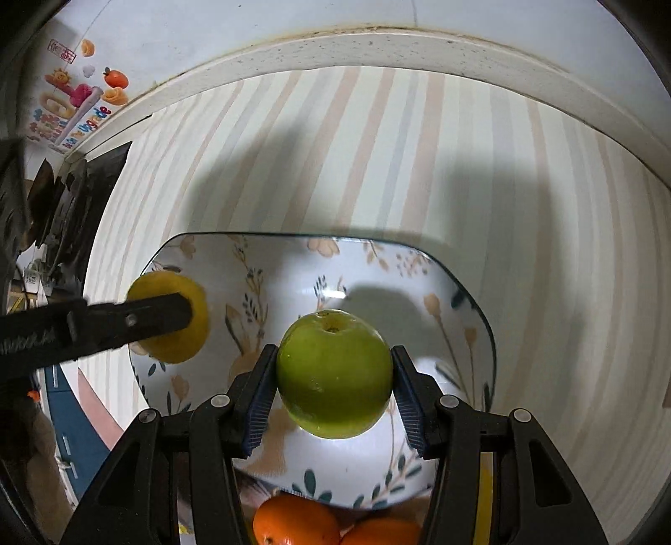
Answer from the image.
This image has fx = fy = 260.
Measured across, the green apple near x=334, y=374 comes to 46 mm.
In the real scene, the striped desk near x=378, y=147 and the green apple near x=334, y=374 are separated by 161 mm, point to point.
Measured from the camera, the green apple near x=334, y=374 is 89 mm away.
The distance from the camera to the striped desk near x=378, y=147 is 172 mm.
